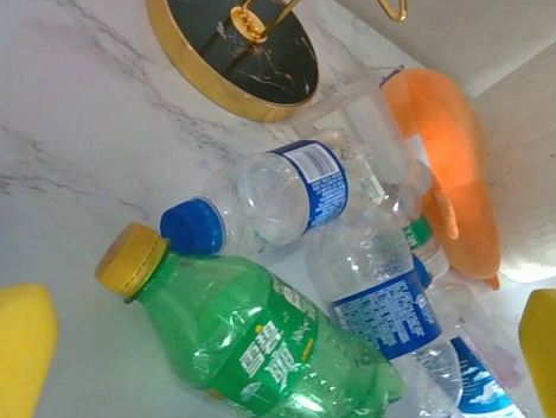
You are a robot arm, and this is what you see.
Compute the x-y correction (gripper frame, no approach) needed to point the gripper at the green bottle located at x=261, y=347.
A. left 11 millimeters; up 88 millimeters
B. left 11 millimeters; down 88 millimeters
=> B
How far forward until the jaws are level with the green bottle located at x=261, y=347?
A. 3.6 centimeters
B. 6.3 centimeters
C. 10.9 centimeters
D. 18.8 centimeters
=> B
